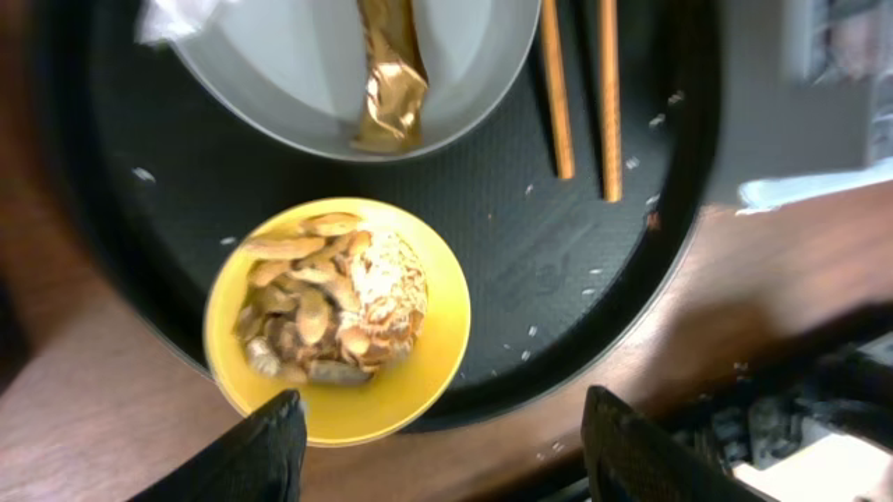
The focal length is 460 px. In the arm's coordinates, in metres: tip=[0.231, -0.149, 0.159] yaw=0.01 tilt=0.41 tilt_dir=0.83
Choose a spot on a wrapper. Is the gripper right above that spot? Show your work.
Wrapper: pixel (388, 134)
Going straight down, the gripper lands at: (363, 270)
Offset right in the picture ≈ 0.013 m
Offset up in the picture ≈ 0.071 m
Picture right, in the arm's axes = (cos(yaw), sin(yaw)) = (cos(0.01), sin(0.01)) = (1.000, 0.010)
Picture up, in the arm's axes = (-sin(yaw), cos(yaw)) = (-0.010, 1.000)
Move = offset right × picture right + offset up × picture up = 0.013 × (1.000, 0.010) + 0.071 × (-0.010, 1.000) = (0.012, 0.071) m
Goal = tip + move = (0.231, -0.149) + (0.012, 0.071) = (0.243, -0.078) m
Length of the move = √(0.012² + 0.071²) = 0.072 m
Lined up (within 0.02 m)? 0.072 ≥ 0.02, so no
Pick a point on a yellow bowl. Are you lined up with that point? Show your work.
Yellow bowl: pixel (355, 413)
Going straight down, the gripper lands at: (363, 270)
Offset right in the picture ≈ -0.008 m
Offset up in the picture ≈ -0.072 m
Picture right, in the arm's axes = (cos(yaw), sin(yaw)) = (cos(0.01), sin(0.01)) = (1.000, 0.010)
Picture up, in the arm's axes = (-sin(yaw), cos(yaw)) = (-0.010, 1.000)
Move = offset right × picture right + offset up × picture up = -0.008 × (1.000, 0.010) + (-0.072) × (-0.010, 1.000) = (-0.007, -0.072) m
Goal = tip + move = (0.231, -0.149) + (-0.007, -0.072) = (0.224, -0.221) m
Length of the move = √((-0.007)² + (-0.072)²) = 0.072 m
Lined up (within 0.02 m)? 0.072 ≥ 0.02, so no
